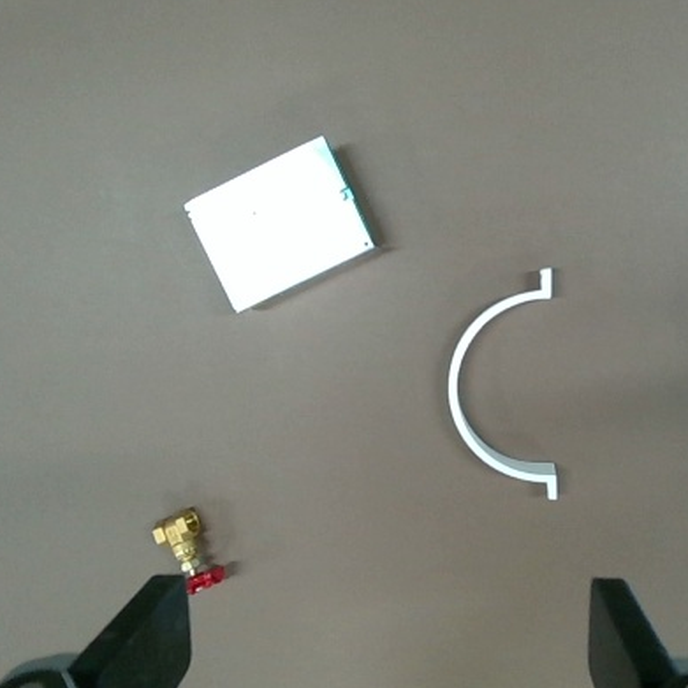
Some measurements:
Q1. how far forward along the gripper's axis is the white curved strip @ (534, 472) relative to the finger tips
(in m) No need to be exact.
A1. Approximately 0.43 m.

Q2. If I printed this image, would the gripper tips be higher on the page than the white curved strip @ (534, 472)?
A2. No.

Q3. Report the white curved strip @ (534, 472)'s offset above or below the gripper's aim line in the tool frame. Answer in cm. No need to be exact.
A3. Shift 8 cm down.

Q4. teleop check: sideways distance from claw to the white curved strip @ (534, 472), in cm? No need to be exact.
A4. 10 cm right or so.

